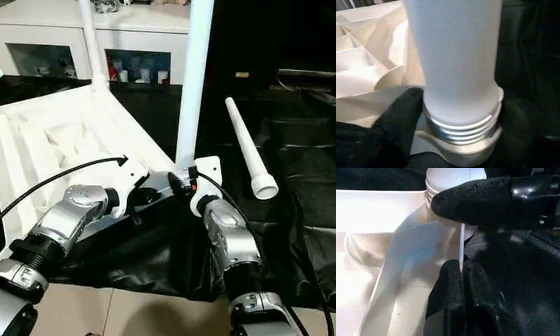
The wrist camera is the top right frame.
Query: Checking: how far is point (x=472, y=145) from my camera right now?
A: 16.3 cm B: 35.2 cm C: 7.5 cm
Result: C
